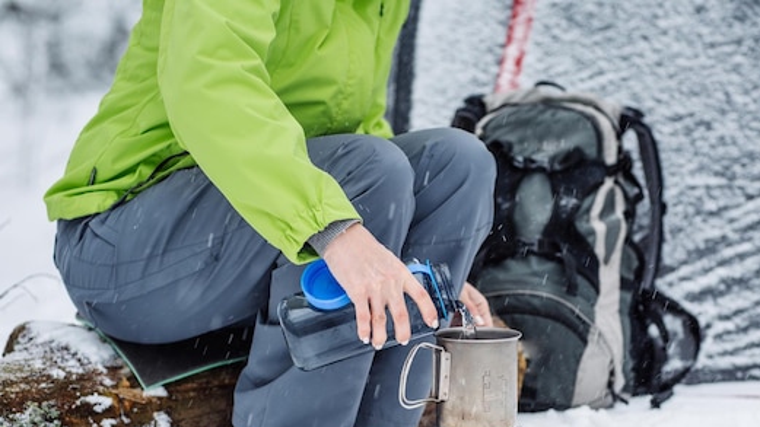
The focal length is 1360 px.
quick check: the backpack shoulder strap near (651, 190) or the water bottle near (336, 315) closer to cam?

The water bottle

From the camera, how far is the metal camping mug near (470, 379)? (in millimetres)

1539 mm

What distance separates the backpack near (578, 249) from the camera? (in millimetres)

2257 mm

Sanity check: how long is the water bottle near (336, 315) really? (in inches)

7.5 in

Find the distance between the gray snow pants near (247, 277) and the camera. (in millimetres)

1658 mm

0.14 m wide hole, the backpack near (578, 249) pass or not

No

